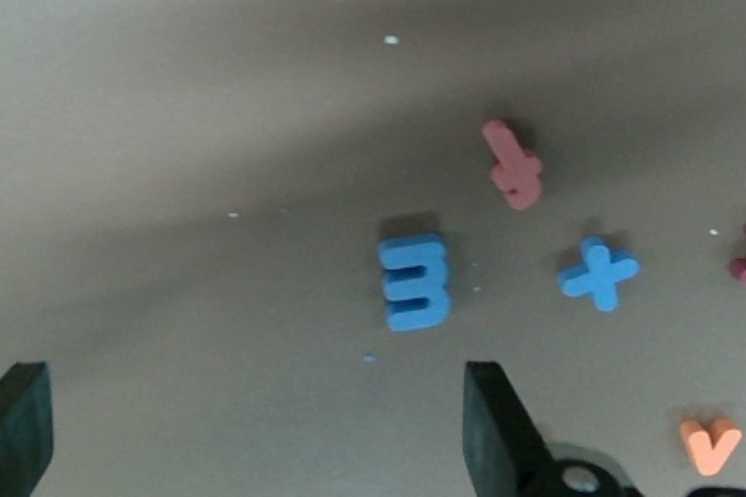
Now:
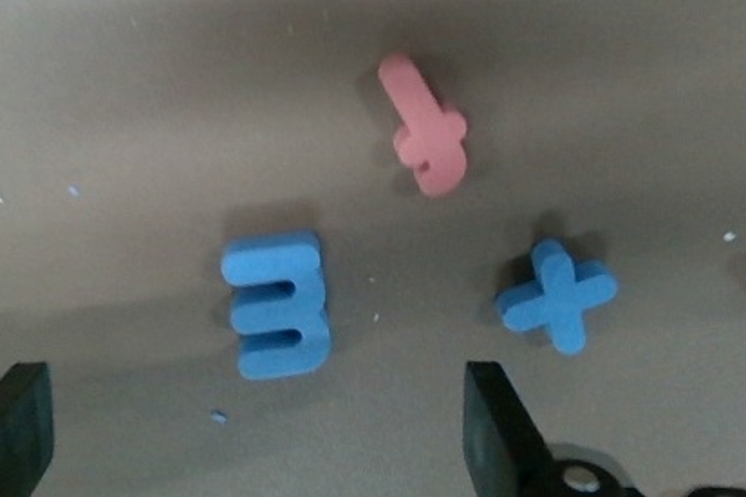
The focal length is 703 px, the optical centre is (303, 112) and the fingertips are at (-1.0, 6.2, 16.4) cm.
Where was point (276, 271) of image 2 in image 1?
[415, 260]
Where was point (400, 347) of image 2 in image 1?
[493, 309]
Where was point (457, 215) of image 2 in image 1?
[533, 220]
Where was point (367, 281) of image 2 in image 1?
[471, 264]
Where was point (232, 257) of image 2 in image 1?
[385, 251]
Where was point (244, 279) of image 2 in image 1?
[393, 265]
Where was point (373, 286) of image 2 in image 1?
[475, 268]
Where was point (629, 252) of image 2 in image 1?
[646, 243]
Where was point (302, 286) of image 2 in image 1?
[432, 269]
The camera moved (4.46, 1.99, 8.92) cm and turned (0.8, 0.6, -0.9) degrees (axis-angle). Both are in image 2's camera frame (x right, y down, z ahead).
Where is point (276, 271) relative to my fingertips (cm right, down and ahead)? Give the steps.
Match in image 1: (415, 260)
Lens distortion: small
Without the rotation = (415, 260) rotated by (-0.8, -0.6, 0.9) degrees = (405, 272)
Disparity in x = 405 − 276 = 129 px
Pixels from centre = 405 − 303 = 102 px
Depth = (focal length × move right − pixels from centre × move ahead) / disparity = (703 × 4.46 − 102 × 8.92) / 129 = (3135.38 − 909.84) / 129 = 2225.54 / 129 = 17.3 cm
Right of the camera = (x − centre x) × depth / focal length = (276 − 303) × 17.3 / 703 = -0.7 cm
Down from the camera = (y − centre y) × depth / focal length = (271 − 112) × 17.3 / 703 = 3.9 cm
From the fingertips = (right, down, depth) − fingertips = (-0.7, 3.9, 17.3) − (-1.0, 6.2, 16.4) = (0.3, -2.3, 0.9) cm
If I closed now, would that point be between the fingertips? no
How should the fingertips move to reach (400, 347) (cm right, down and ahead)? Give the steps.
Match in image 1: (493, 309)
Lens distortion: small
Without the rotation = (493, 309) rotated by (-0.8, -0.6, 0.9) degrees = (483, 322)
Disparity in x = 483 − 400 = 83 px
Pixels from centre = 483 − 303 = 180 px
Depth = (focal length × move right − pixels from centre × move ahead) / disparity = (703 × 4.46 − 180 × 8.92) / 83 = (3135.38 − 1605.6) / 83 = 1529.78 / 83 = 18.4 cm
Right of the camera = (x − centre x) × depth / focal length = (400 − 303) × 18.4 / 703 = 2.5 cm
Down from the camera = (y − centre y) × depth / focal length = (347 − 112) × 18.4 / 703 = 6.2 cm
From the fingertips = (right, down, depth) − fingertips = (2.5, 6.2, 18.4) − (-1.0, 6.2, 16.4) = (3.5, 0.0, 2.0) cm
If I closed now, would that point be between the fingertips? no
